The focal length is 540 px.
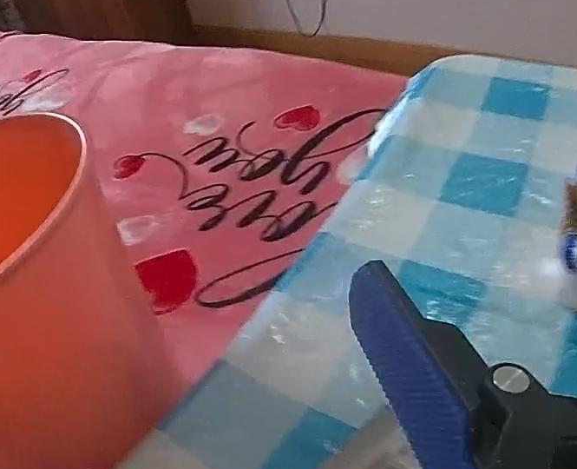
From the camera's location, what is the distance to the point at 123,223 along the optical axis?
1.907 feet

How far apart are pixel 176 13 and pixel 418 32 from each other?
40.15 inches

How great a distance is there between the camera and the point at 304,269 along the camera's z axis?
0.345 metres

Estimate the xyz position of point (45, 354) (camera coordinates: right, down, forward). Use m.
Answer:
(-0.103, 0.057, 0.216)

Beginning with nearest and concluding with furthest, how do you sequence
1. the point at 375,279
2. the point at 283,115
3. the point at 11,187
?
the point at 375,279, the point at 11,187, the point at 283,115

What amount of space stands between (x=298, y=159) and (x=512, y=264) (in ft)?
1.085

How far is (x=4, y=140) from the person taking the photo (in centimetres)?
30.9

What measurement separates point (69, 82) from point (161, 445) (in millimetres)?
767

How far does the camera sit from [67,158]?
0.286m

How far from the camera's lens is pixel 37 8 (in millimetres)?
2100

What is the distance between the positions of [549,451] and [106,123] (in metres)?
0.757

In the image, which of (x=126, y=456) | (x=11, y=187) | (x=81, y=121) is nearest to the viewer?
(x=126, y=456)

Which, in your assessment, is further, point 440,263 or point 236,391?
point 440,263

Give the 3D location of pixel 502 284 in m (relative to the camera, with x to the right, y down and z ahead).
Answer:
(0.130, 0.034, 0.304)

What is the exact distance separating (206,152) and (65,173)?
1.168 ft

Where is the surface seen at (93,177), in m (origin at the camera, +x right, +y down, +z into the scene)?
(-0.095, -0.027, 0.247)

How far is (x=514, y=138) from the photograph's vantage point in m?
0.388

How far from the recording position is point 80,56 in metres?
0.938

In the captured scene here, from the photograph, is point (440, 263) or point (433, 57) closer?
point (440, 263)

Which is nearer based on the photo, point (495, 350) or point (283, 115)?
point (495, 350)

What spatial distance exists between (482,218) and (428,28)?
4.468ft

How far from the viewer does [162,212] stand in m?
0.582

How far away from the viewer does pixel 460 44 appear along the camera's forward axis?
150.2 cm
